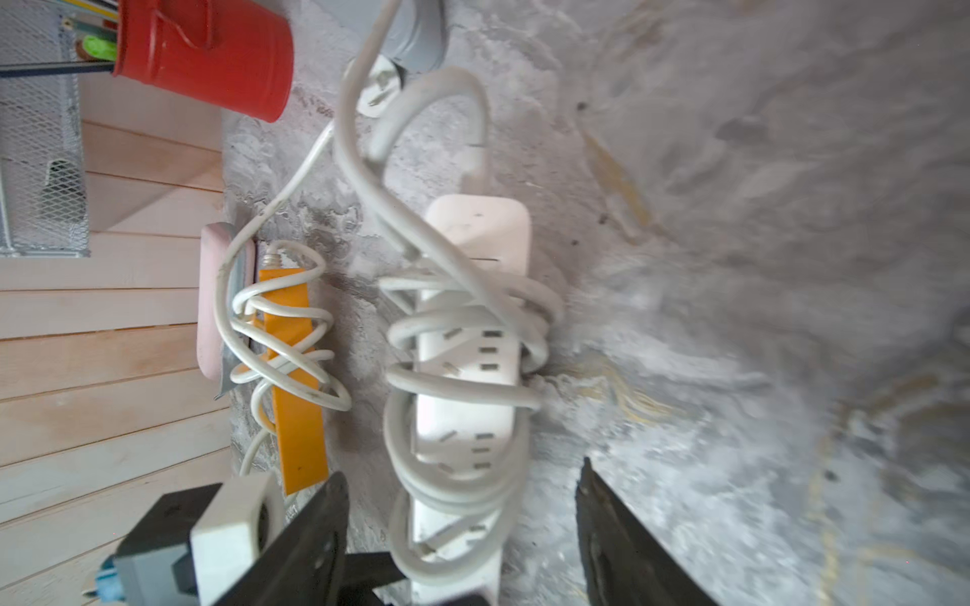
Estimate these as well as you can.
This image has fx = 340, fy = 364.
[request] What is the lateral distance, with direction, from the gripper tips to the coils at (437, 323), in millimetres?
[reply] 11 mm left
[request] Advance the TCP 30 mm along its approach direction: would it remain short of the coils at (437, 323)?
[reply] yes
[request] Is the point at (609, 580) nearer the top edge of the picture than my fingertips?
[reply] no
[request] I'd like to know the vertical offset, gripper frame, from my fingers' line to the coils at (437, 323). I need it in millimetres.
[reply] 26 mm up
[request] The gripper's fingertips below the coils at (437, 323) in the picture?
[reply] yes
